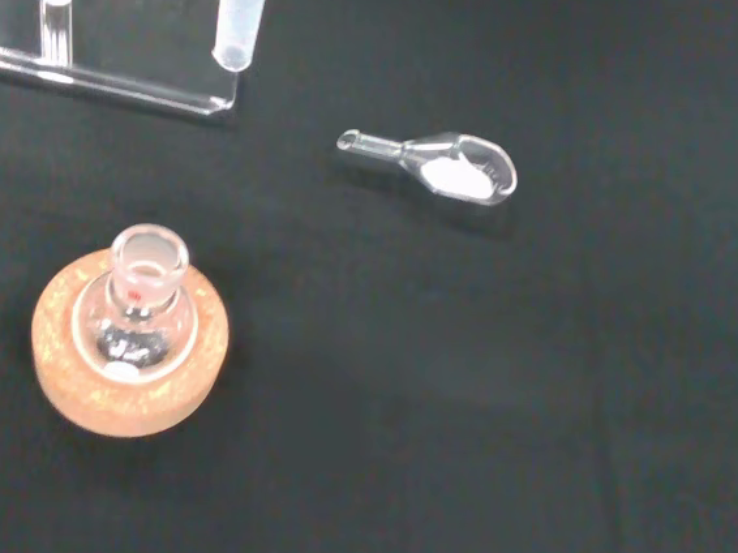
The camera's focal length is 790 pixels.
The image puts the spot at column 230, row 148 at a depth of 42.8 centimetres.
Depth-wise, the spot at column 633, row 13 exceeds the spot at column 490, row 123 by 9.7 centimetres.
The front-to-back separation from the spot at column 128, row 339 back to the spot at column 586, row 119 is 21.3 centimetres.
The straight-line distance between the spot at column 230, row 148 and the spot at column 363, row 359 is 13.5 centimetres.
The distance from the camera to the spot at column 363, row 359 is 39.7 centimetres.
